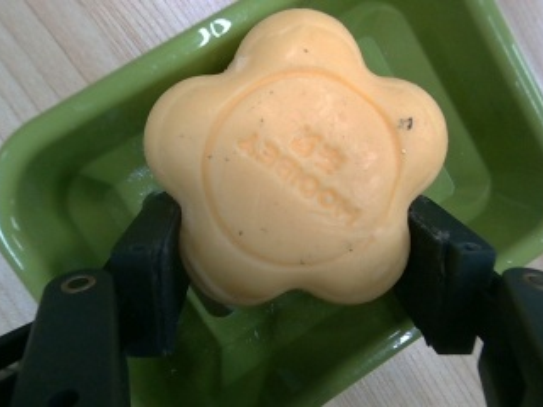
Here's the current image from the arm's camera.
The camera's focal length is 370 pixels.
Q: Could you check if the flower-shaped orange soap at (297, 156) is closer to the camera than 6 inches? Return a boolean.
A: true
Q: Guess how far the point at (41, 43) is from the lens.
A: 4.2 inches
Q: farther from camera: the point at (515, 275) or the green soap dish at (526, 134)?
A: the green soap dish at (526, 134)
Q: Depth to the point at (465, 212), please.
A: 4.4 inches
